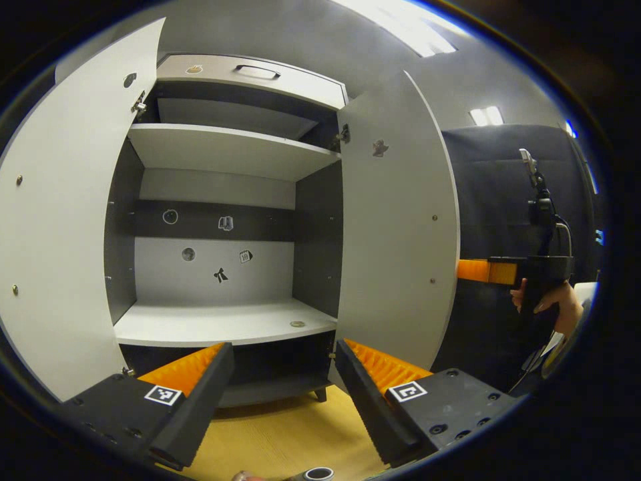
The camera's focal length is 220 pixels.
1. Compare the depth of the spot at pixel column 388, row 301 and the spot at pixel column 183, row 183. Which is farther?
the spot at pixel column 183, row 183
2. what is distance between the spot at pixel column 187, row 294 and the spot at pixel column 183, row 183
37.8 cm
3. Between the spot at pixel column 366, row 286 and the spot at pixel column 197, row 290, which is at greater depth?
the spot at pixel column 197, row 290
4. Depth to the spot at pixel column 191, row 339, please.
30.0 cm
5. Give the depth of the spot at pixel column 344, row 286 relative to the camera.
46.0 cm
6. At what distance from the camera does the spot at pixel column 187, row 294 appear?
51.4 cm
